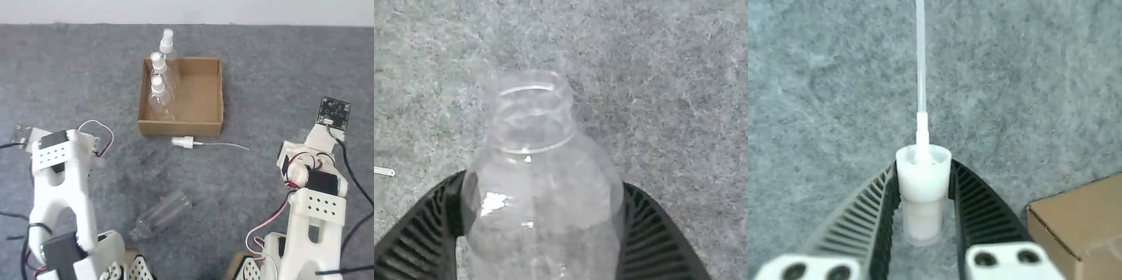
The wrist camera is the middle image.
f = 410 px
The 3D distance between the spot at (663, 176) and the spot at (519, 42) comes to 4.1 in.
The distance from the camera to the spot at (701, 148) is 8.4 in.
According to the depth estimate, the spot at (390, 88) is 8.7 in from the camera.
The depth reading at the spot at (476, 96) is 8.6 in.
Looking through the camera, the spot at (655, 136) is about 8.5 in away.
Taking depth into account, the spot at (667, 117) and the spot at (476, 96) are 4.0 in apart.
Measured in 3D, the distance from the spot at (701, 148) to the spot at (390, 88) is 6.6 in.
